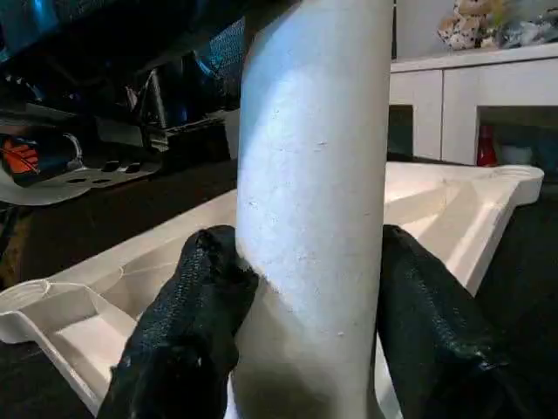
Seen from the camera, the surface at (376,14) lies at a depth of 88 mm.
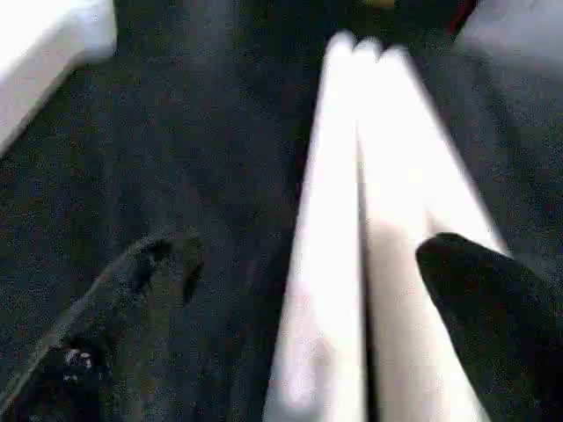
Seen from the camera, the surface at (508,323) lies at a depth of 66 mm.
